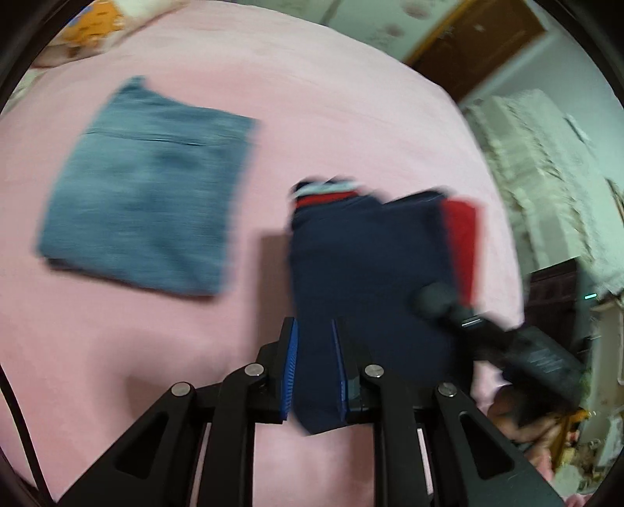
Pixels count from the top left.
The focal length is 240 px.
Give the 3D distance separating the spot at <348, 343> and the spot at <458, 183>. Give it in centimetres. 73.7 centimetres
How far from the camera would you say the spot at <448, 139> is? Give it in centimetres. It's about 70.4 centimetres away.
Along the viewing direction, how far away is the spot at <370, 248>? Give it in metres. The camera is 0.192 metres from the spot at <370, 248>.
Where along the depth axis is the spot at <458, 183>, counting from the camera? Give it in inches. I'd say 23.9 inches.
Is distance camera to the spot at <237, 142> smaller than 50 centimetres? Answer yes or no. yes
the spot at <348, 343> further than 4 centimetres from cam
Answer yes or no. yes
